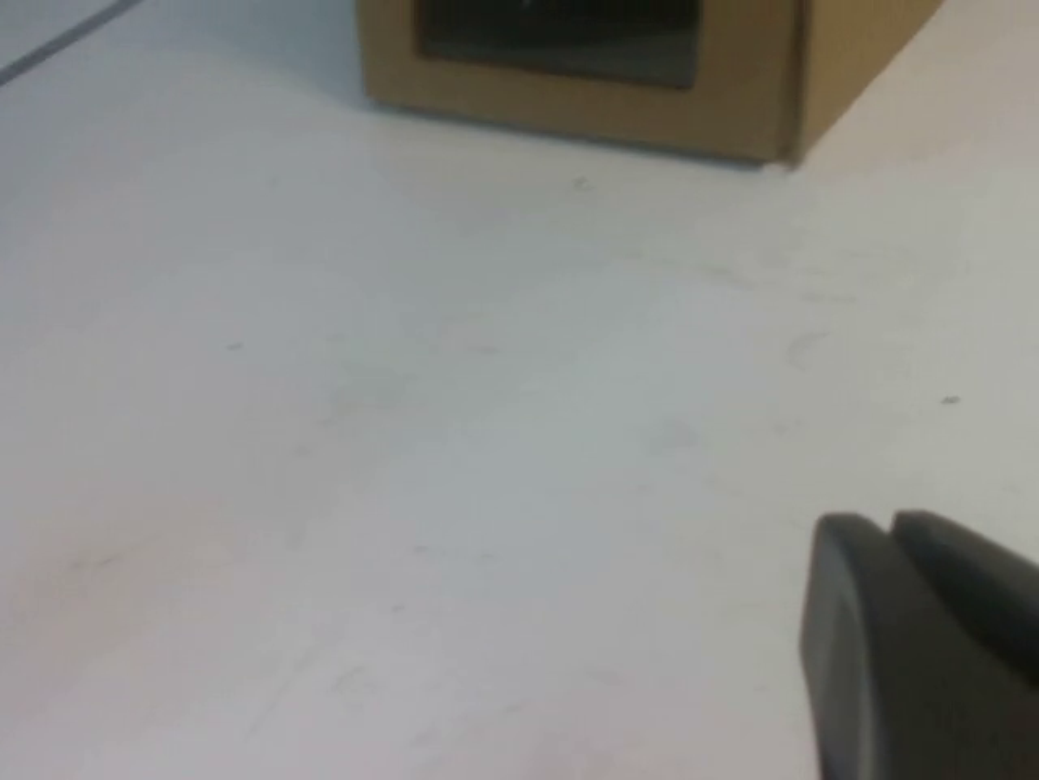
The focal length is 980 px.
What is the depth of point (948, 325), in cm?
37.3
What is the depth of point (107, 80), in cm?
71.7
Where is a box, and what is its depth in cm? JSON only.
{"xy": [749, 80], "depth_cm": 43.1}
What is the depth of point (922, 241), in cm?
41.8
